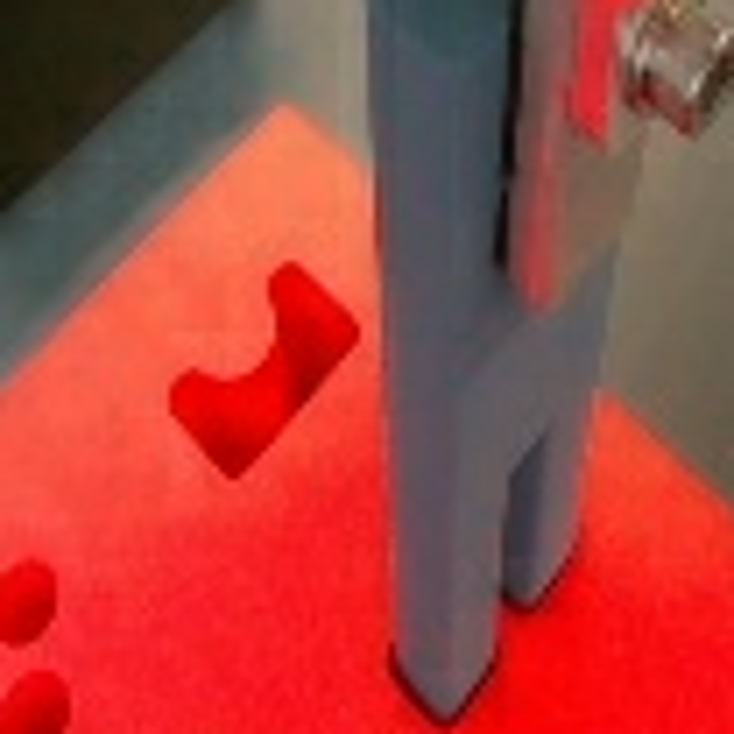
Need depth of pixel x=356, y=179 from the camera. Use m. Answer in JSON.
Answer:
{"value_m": 0.280}
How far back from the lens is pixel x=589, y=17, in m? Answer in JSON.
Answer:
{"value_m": 0.110}
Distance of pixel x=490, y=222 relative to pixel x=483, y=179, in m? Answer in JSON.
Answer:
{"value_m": 0.009}
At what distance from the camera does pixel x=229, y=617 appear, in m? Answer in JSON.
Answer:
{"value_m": 0.233}
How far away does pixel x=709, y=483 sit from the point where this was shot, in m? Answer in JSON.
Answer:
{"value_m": 0.291}
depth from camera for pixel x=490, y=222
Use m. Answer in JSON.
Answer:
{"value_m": 0.144}
